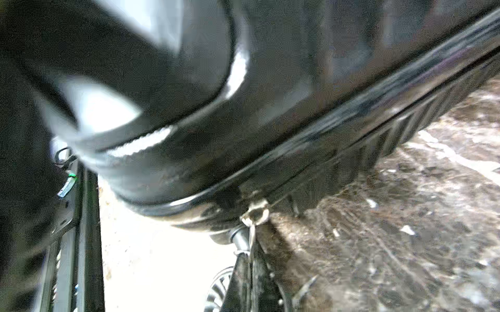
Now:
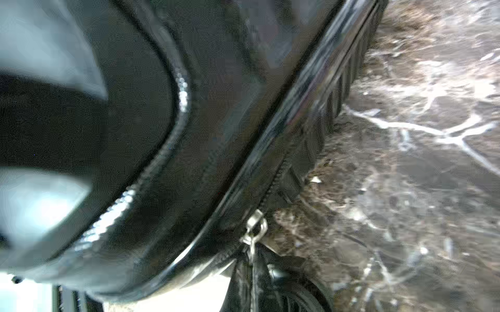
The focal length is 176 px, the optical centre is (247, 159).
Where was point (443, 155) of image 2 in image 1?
out of view
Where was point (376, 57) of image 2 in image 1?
[489, 101]
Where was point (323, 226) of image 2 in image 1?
[422, 297]
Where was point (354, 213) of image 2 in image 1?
[471, 294]
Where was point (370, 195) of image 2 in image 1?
[495, 276]
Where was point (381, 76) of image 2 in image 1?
[499, 126]
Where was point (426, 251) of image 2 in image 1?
out of view
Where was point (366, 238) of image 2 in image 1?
out of view
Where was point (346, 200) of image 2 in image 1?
[456, 271]
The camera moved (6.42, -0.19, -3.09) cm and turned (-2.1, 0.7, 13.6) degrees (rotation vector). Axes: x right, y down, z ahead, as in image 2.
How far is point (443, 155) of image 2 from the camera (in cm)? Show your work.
Match in image 1: out of view, so can't triangulate
Depth ≈ 13.5 cm
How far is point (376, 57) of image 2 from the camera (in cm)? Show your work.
Match in image 1: (489, 101)
Lens distortion: small, but non-square pixels can throw off triangulation
Depth ≈ 19.9 cm
